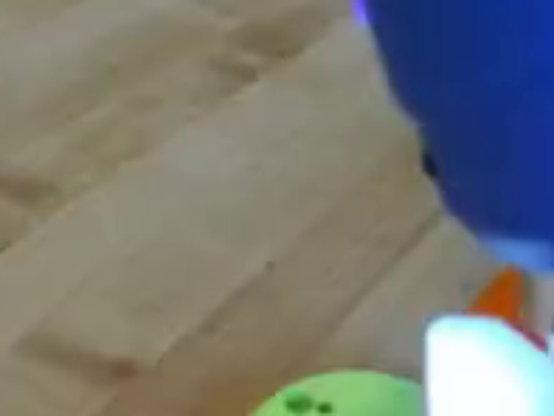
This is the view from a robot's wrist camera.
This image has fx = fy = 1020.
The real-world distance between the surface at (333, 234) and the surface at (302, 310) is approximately 53 mm.
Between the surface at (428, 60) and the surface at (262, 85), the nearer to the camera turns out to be the surface at (428, 60).
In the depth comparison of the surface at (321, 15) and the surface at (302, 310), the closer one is the surface at (302, 310).
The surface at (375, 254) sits 449 mm from the camera.
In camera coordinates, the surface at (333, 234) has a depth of 458 mm.
